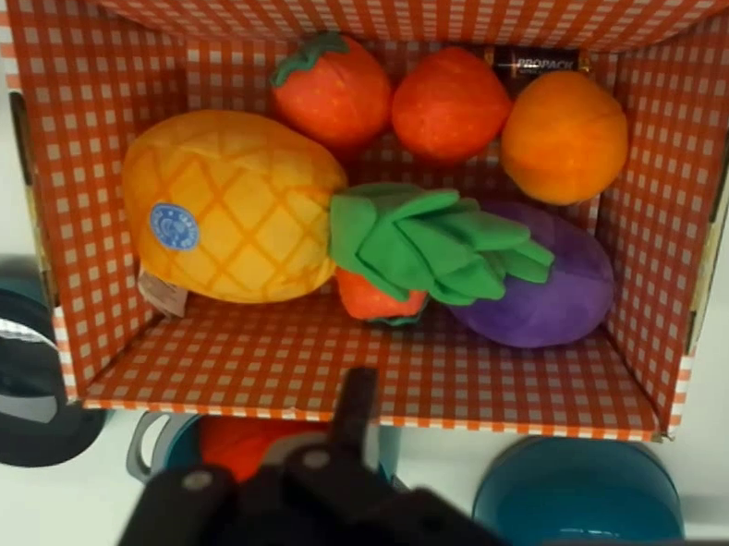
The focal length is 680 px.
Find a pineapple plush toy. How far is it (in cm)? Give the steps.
Pixel: (236, 204)
Opposite edges: (123, 165), (486, 299)
Size in pixels = √((486 − 123)² + (299 − 165)²) = 387 px
Physical size ≈ 15.9 cm
Distance = focal length × physical size / size in pixels = 680 × 15.9 / 387 = 27.9 cm
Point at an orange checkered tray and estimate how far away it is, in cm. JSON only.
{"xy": [427, 382], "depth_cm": 30.6}
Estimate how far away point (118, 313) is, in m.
0.311
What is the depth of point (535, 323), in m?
0.296
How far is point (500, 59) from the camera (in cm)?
31.2
